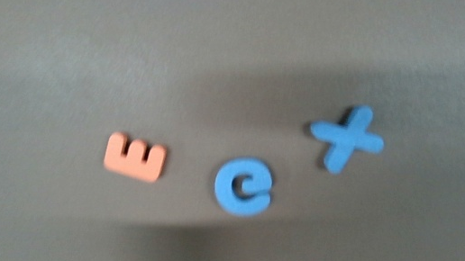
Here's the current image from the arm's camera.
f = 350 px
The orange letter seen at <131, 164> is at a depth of 0.194 m.
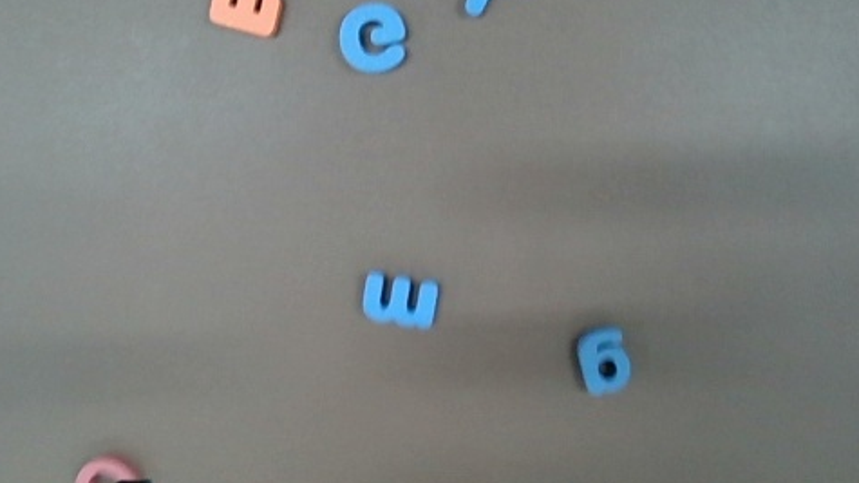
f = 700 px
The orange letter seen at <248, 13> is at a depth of 0.332 m.
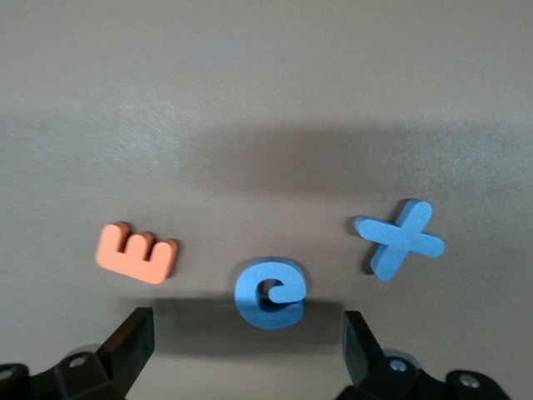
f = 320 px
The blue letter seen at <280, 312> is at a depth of 0.146 m.
